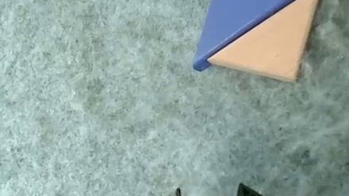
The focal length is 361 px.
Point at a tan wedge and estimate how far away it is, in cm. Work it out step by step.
Position in the image: (268, 45)
Opposite edges: (263, 20), (298, 73)
Size in pixels = sqrt((298 - 263)^2 + (73 - 20)^2) = 64 px
Real size: about 2.3 cm
Depth = focal length * real size / size in pixels = 361 * 2.3 / 64 = 13.0 cm
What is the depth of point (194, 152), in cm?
15.3
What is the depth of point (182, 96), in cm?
15.6
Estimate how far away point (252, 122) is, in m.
0.142
